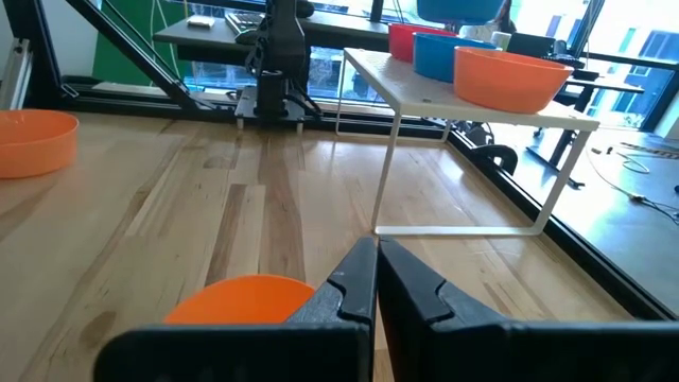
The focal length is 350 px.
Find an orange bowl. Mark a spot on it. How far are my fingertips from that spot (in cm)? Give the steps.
Where the fingertips would meet: pixel (379, 253), depth ≈ 10.9 cm
Orange bowl: pixel (505, 81), depth ≈ 33.4 cm
Forward = object depth − fingertip depth = 33.4 − 10.9 = 22.5 cm
Right of the fingertips ≈ 14.2 cm
Down from the fingertips ≈ -12.7 cm
Straight-line distance = √(forward² + right² + down²) = √(22.5² + 14.2² + (-12.7)²) = 29.5 cm
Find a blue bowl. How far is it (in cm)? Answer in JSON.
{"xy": [435, 47], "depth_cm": 43.0}
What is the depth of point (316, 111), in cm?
68.0
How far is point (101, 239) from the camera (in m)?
0.332
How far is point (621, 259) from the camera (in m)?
1.811
